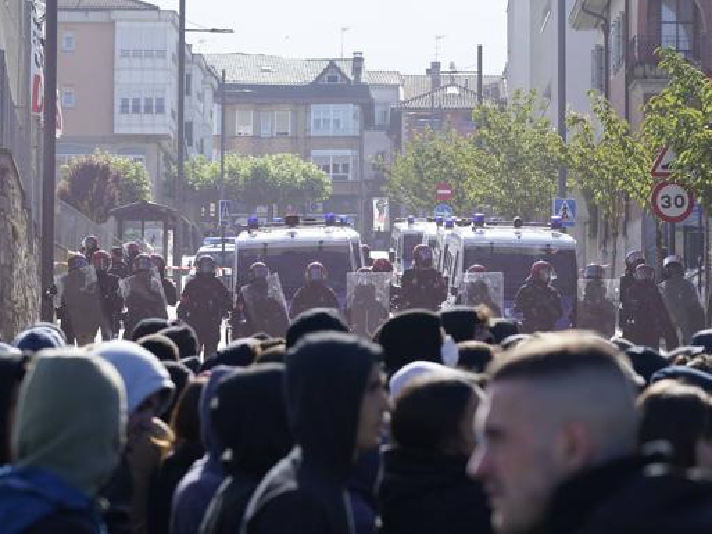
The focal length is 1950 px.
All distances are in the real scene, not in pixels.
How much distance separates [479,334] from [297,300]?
13270 millimetres

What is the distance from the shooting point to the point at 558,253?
2536 cm

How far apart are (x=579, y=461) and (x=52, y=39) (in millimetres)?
24254

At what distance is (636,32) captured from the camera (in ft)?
157

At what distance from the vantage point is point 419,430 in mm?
5241

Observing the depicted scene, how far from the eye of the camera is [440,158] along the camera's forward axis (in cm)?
7436

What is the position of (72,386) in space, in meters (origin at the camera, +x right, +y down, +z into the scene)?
(-0.65, 0.27, 4.47)

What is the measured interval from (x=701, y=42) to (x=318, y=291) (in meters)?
25.8

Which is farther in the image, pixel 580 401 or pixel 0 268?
pixel 0 268

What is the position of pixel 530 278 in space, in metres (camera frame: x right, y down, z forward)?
(2.09, 0.13, 23.32)

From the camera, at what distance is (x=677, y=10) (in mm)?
47735

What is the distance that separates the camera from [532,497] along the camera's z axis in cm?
298

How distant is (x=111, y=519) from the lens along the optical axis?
17.9 ft

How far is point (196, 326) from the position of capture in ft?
76.6

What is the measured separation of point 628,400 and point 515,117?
52.1 m

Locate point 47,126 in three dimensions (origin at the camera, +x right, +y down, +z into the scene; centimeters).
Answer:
(-427, -194, 2710)

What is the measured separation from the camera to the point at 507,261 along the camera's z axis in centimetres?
2557

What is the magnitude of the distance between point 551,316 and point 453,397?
17.8m

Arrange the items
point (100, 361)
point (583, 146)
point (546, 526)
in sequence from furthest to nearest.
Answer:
point (583, 146), point (100, 361), point (546, 526)

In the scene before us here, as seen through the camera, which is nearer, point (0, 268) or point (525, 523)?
point (525, 523)

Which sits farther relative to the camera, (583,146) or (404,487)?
(583,146)

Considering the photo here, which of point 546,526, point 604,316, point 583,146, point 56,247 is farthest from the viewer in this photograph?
point 56,247

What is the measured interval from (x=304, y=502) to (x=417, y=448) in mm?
628
